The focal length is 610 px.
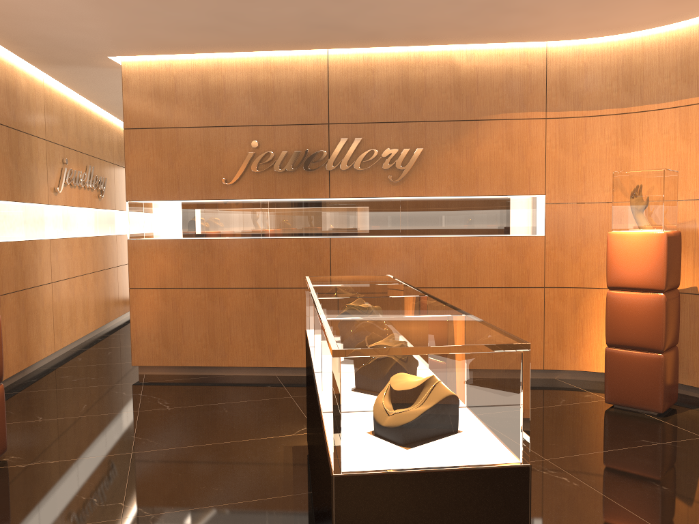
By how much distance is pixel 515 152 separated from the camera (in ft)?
19.6

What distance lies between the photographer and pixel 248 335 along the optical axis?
6315 mm

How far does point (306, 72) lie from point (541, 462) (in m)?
4.21

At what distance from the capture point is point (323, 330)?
2.14 m

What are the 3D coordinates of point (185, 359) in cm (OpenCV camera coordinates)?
(-173, 103, 639)

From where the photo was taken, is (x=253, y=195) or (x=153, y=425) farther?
(x=253, y=195)

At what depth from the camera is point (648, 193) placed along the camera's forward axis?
16.0 ft

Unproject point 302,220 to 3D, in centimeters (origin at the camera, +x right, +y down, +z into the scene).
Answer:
(-48, -42, 620)

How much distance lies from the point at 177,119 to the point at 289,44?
1410mm

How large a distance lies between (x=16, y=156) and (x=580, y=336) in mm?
6012

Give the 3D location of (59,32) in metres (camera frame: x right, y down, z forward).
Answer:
(-2.57, -2.04, 5.36)

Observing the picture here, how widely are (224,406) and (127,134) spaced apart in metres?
3.02

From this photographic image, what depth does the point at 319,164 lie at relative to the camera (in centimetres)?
614

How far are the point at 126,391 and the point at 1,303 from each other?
1.49m

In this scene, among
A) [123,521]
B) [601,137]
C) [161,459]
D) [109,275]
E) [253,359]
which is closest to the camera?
[123,521]

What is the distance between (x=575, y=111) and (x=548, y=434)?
10.3 ft

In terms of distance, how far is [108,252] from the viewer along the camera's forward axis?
9.39 m

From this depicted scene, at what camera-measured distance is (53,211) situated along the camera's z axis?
7230 millimetres

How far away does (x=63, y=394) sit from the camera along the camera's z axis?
5742 millimetres

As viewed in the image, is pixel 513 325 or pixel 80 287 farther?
pixel 80 287

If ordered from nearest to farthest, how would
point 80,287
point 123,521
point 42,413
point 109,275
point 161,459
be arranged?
point 123,521 → point 161,459 → point 42,413 → point 80,287 → point 109,275

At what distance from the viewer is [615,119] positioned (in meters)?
5.75

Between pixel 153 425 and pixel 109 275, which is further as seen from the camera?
pixel 109 275
